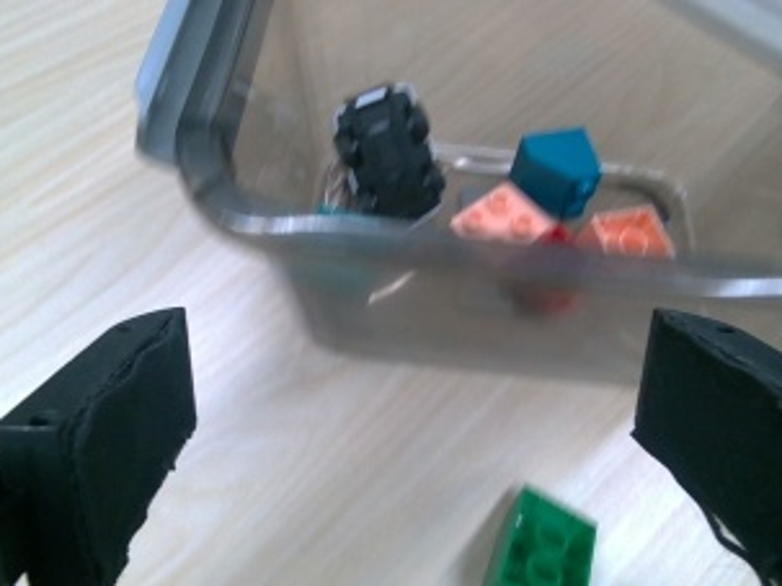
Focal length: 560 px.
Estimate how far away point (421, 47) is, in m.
0.34
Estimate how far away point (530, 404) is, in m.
0.25
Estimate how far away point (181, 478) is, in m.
0.24
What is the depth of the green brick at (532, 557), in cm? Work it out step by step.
True span ≈ 3.5 cm
Endpoints: (497, 546), (590, 577)
Span in the image = sqrt((590 - 497)^2 + (577 - 546)^2) = 98 px
Depth = focal length * true span / span in the image = 560 * 3.5 / 98 = 20.0 cm
